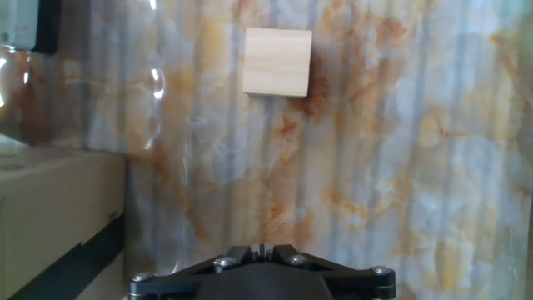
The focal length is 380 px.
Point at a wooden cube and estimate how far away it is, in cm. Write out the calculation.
Pixel: (278, 47)
Opposite edges: (274, 94), (279, 29)
Size in pixels = √((279 - 274)² + (94 - 29)²) = 65 px
True size ≈ 5.9 cm
Distance from the camera = focal length × true size / size in pixels = 380 × 5.9 / 65 = 34.5 cm
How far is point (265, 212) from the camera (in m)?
0.418
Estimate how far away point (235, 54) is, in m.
0.400
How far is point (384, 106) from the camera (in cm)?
40.3
